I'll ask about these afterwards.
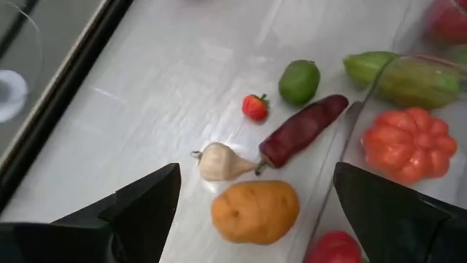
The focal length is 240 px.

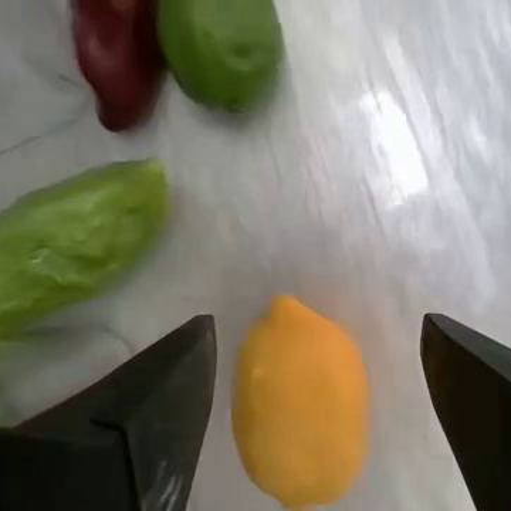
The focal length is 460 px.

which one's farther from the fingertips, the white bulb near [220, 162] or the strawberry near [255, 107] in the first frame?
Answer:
strawberry
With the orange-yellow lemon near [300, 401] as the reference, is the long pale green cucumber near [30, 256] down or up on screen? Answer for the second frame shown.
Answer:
up
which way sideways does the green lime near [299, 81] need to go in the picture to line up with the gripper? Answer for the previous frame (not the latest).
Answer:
left
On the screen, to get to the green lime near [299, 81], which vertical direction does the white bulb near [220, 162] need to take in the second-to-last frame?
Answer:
up
